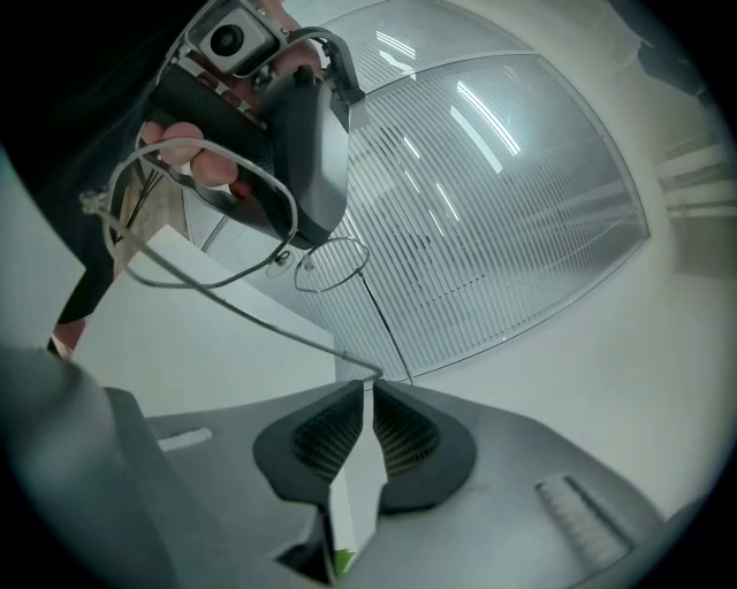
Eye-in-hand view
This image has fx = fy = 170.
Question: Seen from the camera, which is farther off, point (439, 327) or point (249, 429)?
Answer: Point (439, 327).

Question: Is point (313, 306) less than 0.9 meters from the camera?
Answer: Yes.

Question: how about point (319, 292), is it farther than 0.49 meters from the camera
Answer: Yes.

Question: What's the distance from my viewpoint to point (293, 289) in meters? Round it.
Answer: About 0.67 meters.

